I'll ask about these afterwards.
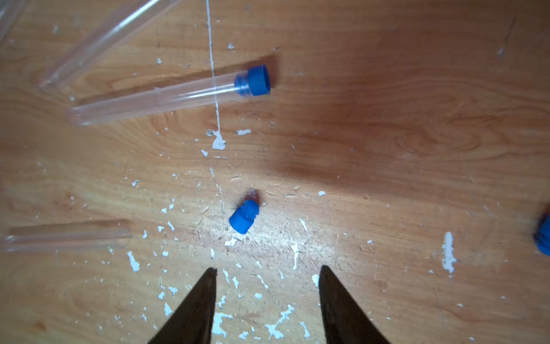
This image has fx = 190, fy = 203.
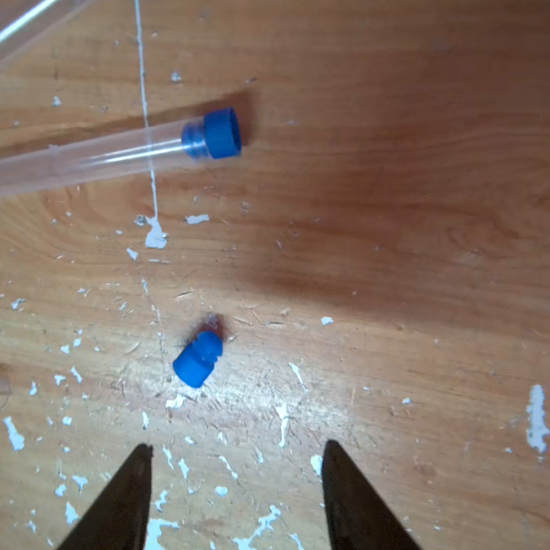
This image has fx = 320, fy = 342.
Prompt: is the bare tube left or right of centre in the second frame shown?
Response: left

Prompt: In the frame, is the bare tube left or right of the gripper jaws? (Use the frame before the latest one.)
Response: left

